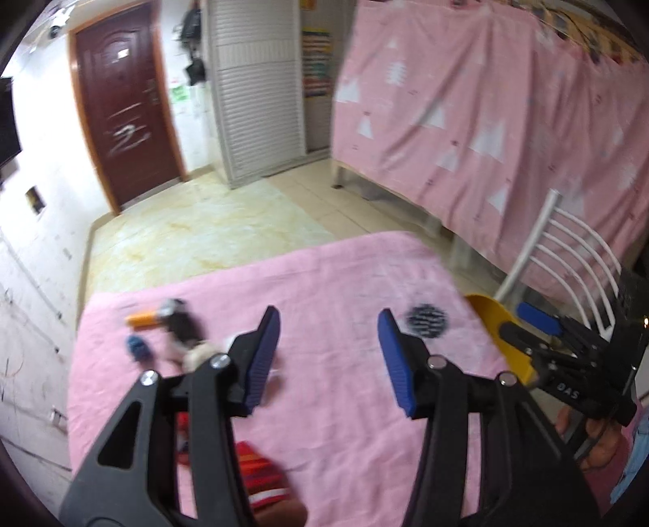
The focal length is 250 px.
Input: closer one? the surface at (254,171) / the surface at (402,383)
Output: the surface at (402,383)
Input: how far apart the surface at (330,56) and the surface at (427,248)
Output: approximately 2.299 m
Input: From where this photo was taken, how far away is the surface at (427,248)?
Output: approximately 0.360 m
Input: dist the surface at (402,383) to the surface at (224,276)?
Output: approximately 0.302 m
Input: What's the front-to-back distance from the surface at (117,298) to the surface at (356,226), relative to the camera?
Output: approximately 1.330 m
